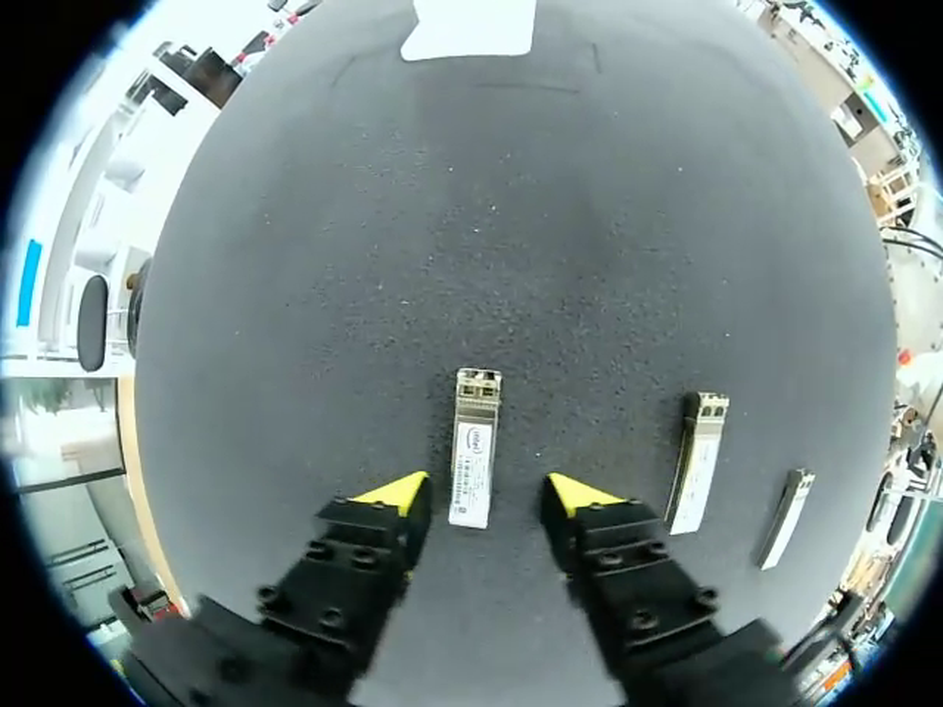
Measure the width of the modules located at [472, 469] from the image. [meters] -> around 0.014 m
